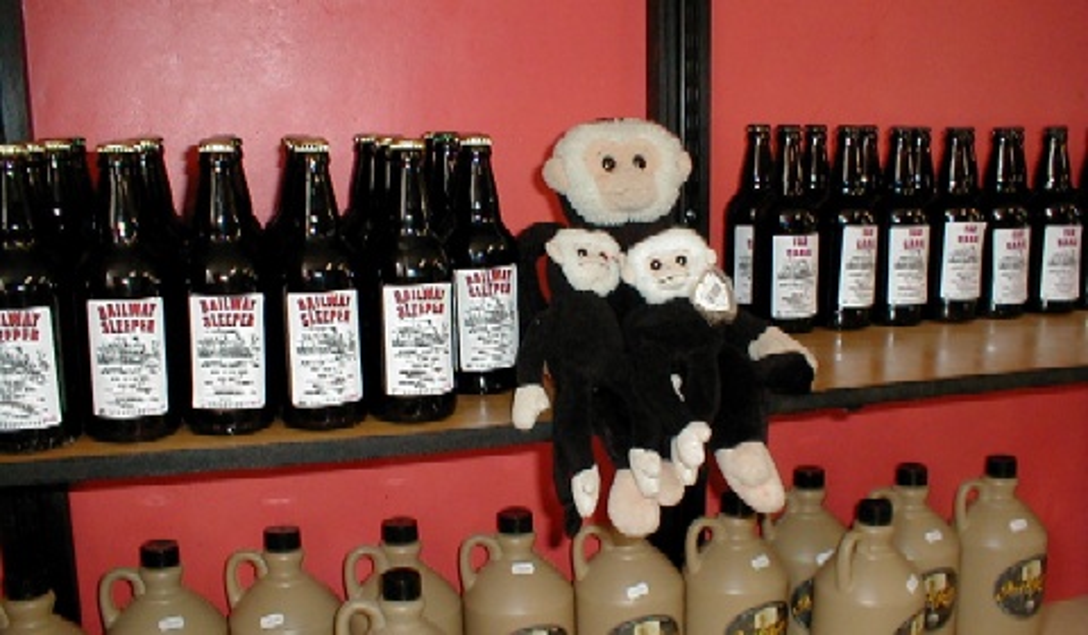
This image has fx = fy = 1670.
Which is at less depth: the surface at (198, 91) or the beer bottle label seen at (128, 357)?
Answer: beer bottle label seen at (128, 357)
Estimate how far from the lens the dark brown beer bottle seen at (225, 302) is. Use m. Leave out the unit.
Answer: 1.41
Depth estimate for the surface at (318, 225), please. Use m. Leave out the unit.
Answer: 1.46
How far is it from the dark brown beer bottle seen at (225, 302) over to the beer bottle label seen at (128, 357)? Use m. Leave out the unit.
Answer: 0.09
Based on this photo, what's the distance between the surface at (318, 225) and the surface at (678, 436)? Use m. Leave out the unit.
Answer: 0.36
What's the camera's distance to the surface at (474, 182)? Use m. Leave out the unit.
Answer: 1.57
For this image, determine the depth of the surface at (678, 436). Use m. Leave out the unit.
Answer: 1.45
